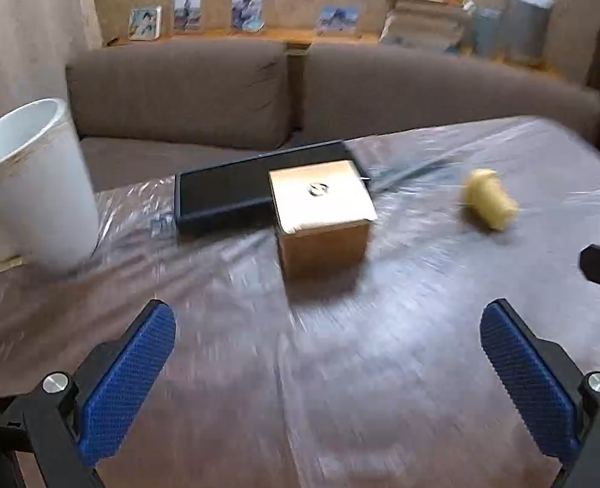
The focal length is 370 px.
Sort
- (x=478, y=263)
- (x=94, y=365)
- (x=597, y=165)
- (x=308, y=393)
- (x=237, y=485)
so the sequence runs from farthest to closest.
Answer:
(x=597, y=165) > (x=478, y=263) > (x=308, y=393) > (x=237, y=485) > (x=94, y=365)

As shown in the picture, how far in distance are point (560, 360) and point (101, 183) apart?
116.7 centimetres

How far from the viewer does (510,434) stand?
0.458 feet

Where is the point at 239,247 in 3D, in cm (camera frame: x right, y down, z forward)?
(-3.6, 0.3, 22.3)

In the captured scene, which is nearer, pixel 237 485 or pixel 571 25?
pixel 237 485

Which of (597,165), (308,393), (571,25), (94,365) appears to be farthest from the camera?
(571,25)

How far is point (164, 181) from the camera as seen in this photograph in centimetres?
26.8

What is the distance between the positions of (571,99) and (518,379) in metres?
1.107

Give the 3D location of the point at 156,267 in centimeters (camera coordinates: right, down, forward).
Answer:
(-8.6, 1.5, 21.2)

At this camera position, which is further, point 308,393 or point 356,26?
point 356,26

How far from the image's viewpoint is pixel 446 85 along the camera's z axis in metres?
0.889

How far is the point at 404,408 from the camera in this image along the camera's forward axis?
154 millimetres

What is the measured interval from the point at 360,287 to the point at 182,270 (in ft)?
0.336

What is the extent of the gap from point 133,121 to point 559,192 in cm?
128.3

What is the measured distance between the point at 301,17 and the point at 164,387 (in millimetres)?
1256

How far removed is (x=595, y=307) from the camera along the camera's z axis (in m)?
0.181

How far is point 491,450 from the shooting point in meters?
0.136

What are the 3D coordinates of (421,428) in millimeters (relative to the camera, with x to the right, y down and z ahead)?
(53, 85, 147)

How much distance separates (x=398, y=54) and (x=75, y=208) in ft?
3.048

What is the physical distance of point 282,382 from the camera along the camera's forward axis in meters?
0.166

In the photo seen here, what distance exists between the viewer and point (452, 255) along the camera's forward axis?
0.218 m

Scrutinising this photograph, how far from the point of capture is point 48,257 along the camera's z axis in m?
0.214

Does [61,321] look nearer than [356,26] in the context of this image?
Yes
